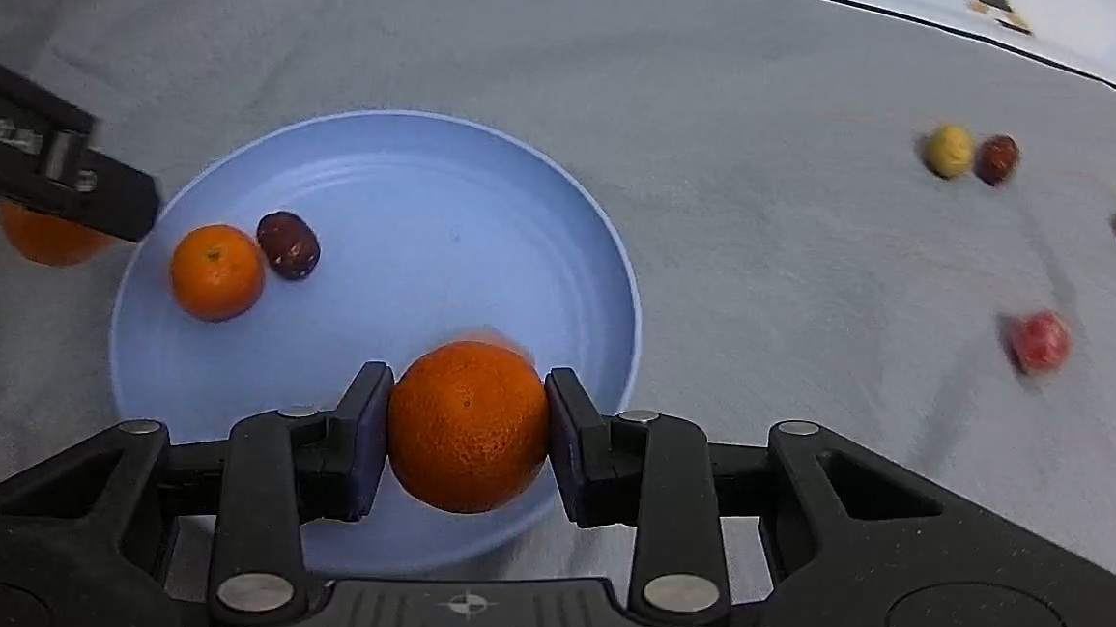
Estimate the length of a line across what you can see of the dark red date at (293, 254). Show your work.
Real size ≈ 2.9 cm
Endpoints: (274, 213), (305, 277)
Size in pixels = √((305 - 274)² + (277 - 213)²) = 71 px
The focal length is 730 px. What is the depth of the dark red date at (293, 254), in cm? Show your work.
Depth = focal length · real size / size in pixels = 730 · 2.9 / 71 = 29.8 cm
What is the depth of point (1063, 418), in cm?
23.3
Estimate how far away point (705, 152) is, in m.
0.338
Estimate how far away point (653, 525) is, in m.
0.070
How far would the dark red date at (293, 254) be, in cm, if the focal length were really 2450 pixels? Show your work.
Depth = focal length · real size / size in pixels = 2450 · 2.9 / 71 = 100.1 cm
